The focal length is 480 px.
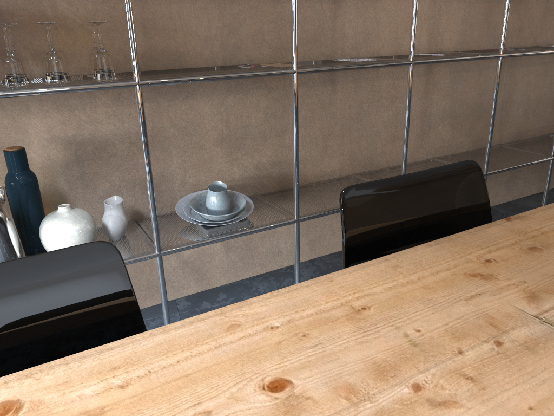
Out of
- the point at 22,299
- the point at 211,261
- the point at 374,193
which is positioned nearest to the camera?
the point at 22,299

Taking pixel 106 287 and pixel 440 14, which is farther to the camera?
pixel 440 14

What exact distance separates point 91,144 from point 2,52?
0.41 meters

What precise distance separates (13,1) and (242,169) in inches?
41.0

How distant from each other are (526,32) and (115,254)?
9.54ft

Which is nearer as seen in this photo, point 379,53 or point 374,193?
point 374,193

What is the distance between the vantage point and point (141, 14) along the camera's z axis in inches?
68.9

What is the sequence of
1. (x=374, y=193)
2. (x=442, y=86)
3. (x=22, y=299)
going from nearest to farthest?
(x=22, y=299), (x=374, y=193), (x=442, y=86)

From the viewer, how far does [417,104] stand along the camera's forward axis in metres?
2.56

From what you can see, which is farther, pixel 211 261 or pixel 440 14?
pixel 440 14

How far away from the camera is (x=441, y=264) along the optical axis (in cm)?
87

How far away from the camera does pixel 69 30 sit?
165 centimetres

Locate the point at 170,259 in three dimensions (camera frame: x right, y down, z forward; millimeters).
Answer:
(-465, 228, 2099)

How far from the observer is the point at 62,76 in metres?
1.41

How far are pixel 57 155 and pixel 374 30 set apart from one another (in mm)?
1517

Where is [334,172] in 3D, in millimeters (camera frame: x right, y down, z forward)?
(287, -173, 2413)

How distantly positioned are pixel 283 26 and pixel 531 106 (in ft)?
6.19

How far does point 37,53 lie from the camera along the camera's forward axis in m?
1.62

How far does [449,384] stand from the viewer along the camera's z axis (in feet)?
1.91

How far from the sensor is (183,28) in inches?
72.4

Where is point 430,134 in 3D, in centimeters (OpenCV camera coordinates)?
(86, -41, 268)

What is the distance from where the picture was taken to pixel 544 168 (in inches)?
131

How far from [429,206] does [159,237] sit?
93cm
